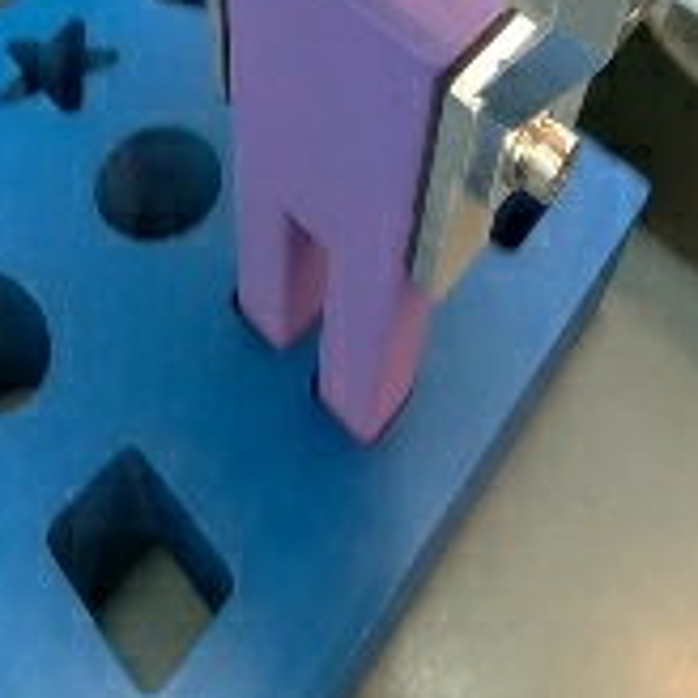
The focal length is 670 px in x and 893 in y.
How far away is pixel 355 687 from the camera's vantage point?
0.190m

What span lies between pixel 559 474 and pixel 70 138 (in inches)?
7.57

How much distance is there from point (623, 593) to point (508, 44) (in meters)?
0.156

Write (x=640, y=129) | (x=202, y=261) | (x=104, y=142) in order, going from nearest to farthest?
(x=202, y=261) < (x=104, y=142) < (x=640, y=129)

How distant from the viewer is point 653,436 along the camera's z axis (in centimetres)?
25.0

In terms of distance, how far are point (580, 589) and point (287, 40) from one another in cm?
16.1

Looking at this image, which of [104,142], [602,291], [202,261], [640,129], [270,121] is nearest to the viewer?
[270,121]

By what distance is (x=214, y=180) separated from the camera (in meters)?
0.234

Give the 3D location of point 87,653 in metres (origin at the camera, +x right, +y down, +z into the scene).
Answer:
(-0.060, 0.052, 0.151)

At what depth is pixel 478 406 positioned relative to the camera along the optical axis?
190mm

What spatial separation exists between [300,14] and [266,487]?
9.0 cm

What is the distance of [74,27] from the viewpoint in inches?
10.07

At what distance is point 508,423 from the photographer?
20.0cm

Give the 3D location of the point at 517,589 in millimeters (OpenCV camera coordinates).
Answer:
(53, 57, 220)

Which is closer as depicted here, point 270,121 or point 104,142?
point 270,121

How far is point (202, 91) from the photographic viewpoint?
0.787ft

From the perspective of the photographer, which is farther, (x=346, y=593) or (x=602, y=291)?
(x=602, y=291)

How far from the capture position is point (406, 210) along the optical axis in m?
0.133

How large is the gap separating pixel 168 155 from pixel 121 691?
143mm

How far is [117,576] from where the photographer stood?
205 millimetres

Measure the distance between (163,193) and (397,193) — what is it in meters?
0.142

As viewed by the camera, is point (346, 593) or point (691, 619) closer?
point (346, 593)

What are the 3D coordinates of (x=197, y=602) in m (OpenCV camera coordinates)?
(-0.047, 0.058, 0.207)
